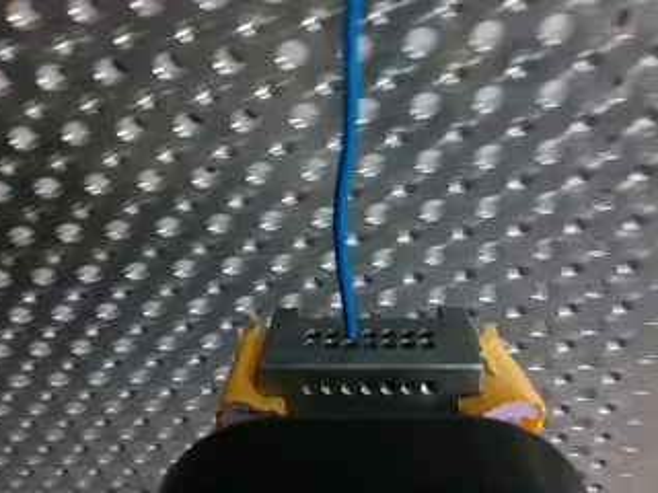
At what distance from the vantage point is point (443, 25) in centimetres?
18.6

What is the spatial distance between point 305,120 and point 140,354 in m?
0.139

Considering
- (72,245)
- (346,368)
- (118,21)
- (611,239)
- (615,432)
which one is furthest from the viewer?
(615,432)

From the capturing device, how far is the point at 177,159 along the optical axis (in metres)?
0.222

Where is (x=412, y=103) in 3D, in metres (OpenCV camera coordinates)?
(0.027, -0.046, 0.201)

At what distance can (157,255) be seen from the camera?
0.248 metres

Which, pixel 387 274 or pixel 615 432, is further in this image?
pixel 615 432

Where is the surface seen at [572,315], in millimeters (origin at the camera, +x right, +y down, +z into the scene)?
(97, 27, 243)

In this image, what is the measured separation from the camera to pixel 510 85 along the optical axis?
19.4cm

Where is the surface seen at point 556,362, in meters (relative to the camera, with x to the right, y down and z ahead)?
(0.097, 0.049, 0.258)

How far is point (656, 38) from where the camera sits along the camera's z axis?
181 mm

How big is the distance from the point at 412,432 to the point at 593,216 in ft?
0.536

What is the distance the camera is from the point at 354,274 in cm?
24.2

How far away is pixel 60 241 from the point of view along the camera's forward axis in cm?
24.9

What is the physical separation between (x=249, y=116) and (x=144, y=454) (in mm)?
204

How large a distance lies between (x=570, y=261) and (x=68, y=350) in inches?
8.61

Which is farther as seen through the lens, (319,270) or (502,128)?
(319,270)

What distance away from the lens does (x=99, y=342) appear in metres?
0.279

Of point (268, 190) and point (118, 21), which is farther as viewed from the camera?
point (268, 190)

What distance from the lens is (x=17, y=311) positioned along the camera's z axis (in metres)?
0.274

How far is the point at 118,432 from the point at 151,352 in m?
0.065

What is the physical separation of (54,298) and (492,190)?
0.607 ft

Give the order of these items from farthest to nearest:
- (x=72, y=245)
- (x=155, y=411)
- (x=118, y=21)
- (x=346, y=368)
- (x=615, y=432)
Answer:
(x=155, y=411)
(x=615, y=432)
(x=72, y=245)
(x=118, y=21)
(x=346, y=368)
